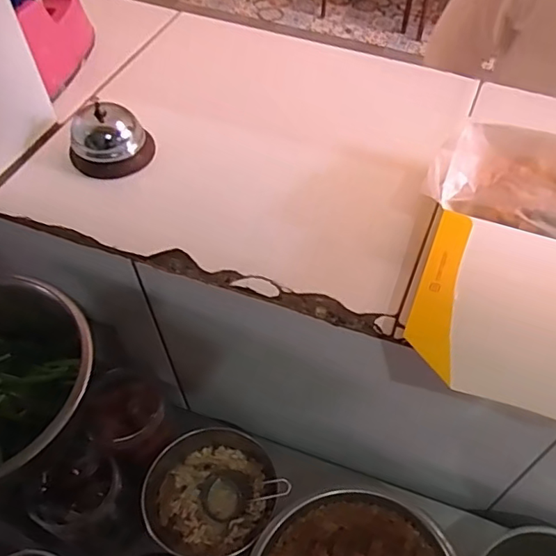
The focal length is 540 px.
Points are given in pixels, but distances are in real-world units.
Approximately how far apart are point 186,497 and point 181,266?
0.281m

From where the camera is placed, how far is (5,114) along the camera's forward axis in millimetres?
551

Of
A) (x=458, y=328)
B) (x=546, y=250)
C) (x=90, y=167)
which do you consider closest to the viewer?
(x=458, y=328)

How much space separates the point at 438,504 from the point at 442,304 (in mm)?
356

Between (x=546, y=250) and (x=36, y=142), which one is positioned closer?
(x=546, y=250)

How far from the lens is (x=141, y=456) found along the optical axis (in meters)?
0.587

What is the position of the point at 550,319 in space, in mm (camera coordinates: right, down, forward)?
(205, 33, 393)

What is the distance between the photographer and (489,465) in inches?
23.76

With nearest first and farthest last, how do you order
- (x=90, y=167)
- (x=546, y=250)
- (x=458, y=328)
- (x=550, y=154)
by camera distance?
(x=458, y=328) → (x=546, y=250) → (x=550, y=154) → (x=90, y=167)

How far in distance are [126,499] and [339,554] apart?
234 millimetres

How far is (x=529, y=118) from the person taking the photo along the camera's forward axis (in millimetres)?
609

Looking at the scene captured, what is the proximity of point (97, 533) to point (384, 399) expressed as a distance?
356mm

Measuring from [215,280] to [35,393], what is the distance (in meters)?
0.226

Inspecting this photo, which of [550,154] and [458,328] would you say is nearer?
[458,328]

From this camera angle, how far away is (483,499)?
0.601 m

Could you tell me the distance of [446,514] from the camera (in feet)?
2.028

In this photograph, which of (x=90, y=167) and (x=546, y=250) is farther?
(x=90, y=167)

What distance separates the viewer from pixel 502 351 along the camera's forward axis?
0.380 meters

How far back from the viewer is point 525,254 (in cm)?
42.4

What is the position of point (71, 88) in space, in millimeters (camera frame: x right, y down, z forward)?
(-231, -209, 669)

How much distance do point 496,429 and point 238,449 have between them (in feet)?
1.003

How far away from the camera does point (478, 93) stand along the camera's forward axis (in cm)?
65.0

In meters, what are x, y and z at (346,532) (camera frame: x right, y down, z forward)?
(0.071, 0.263, 0.525)
